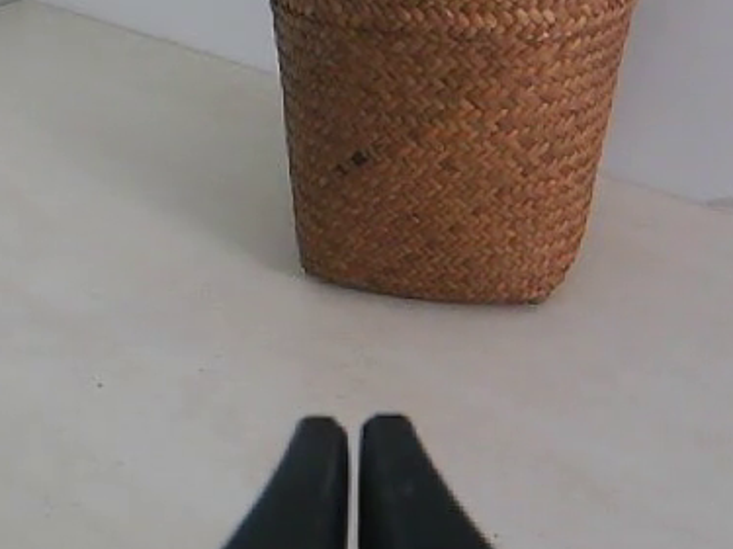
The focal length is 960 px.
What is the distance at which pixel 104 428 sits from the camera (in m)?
0.517

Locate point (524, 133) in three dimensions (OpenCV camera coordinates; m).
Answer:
(0.088, -0.078, 0.529)

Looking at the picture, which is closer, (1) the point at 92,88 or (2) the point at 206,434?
(2) the point at 206,434

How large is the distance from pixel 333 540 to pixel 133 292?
555mm

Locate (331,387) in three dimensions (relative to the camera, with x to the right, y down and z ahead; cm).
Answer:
(-2.0, 6.3, 54.5)

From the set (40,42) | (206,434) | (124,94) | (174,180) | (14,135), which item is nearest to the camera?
(206,434)

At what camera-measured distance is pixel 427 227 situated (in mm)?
569

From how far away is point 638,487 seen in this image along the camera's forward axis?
1.586 ft

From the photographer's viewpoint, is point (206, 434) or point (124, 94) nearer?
point (206, 434)

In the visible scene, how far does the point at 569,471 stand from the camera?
19.33 inches

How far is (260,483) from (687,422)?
0.227 metres

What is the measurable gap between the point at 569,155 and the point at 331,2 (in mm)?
164

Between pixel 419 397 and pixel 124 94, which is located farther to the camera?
pixel 124 94

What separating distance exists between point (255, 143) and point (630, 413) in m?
0.411

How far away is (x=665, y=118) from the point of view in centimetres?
70.2

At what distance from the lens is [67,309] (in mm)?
607

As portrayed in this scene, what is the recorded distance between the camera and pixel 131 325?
0.593 m

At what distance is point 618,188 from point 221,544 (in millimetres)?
433

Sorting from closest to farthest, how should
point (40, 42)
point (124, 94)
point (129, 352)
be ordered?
point (129, 352) < point (124, 94) < point (40, 42)

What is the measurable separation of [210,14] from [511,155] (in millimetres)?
508

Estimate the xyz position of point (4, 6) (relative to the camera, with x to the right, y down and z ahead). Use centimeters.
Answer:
(-42.0, -31.2, 111.2)

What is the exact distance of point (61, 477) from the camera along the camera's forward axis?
488 millimetres

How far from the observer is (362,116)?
1.749ft
